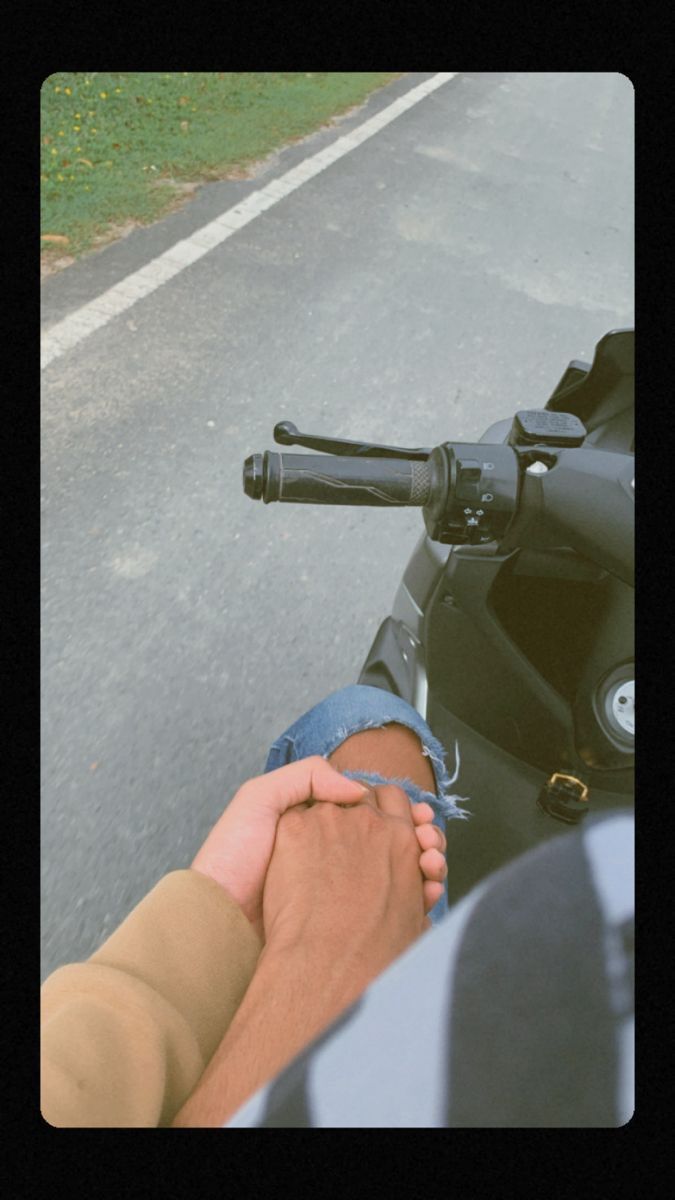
Question: Camera distance of the tan sleeve @ x=144, y=1007? (in centimeters)
Answer: From the lens, the tan sleeve @ x=144, y=1007 is about 78.3 cm away.

Question: Checking: how far is the brake lever from my camera right now? (in centimeters)
Answer: From where the picture was taken, the brake lever is about 87.1 cm away.

Question: what depth is the black handlebar grip at
(in centimeters)
Answer: The distance between the camera and the black handlebar grip comes out to 84.7 cm.

Question: Are the camera and point x=517, y=823 more than 200 cm apart?
Answer: no

Question: The scooter — depth? (in centimeters)
Answer: The range from the camera to the scooter is 109.9 cm.

Question: I need to know which of point x=470, y=947 and the handlebar switch housing is farther from the camera.
Answer: In terms of distance to the camera, between point x=470, y=947 and the handlebar switch housing the larger belongs to the handlebar switch housing.

Question: How far into the scene is point x=510, y=656, counting from the camera? (in centimeters)
Answer: The distance between the lens and point x=510, y=656 is 110.5 cm.

